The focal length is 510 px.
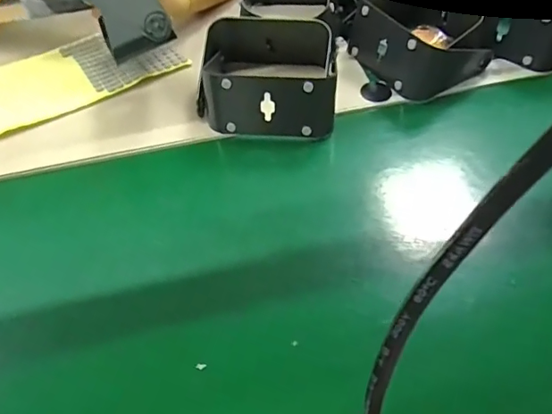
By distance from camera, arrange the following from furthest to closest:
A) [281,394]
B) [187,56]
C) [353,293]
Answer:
[187,56] → [353,293] → [281,394]

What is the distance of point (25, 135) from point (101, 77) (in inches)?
4.99

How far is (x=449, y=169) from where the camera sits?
557 mm

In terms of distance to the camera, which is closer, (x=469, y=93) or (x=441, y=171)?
(x=441, y=171)

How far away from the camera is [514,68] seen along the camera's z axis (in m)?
0.639

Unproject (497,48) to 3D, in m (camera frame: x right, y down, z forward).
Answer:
(0.283, -0.203, 0.648)

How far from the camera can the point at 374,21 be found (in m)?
0.628

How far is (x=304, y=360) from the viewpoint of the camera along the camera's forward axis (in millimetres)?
423

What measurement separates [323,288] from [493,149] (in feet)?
0.900

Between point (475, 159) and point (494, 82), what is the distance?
0.415ft

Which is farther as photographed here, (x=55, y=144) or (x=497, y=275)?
(x=55, y=144)

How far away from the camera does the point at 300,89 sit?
0.545 m

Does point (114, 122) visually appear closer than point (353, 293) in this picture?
No

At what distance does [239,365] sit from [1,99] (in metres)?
0.496

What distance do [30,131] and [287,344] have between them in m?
0.411

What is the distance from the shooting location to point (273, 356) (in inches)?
16.66

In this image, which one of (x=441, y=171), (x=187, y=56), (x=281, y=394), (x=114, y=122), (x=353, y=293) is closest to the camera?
(x=281, y=394)

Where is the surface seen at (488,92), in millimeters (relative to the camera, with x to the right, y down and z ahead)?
(262, -142, 626)

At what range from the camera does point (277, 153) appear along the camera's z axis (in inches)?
23.70

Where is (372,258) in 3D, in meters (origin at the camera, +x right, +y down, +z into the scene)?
(0.091, 0.048, 0.475)

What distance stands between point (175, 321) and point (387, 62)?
404mm

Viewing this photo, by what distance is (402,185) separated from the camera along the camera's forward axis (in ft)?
1.784

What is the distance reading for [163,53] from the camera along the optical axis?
2.262ft
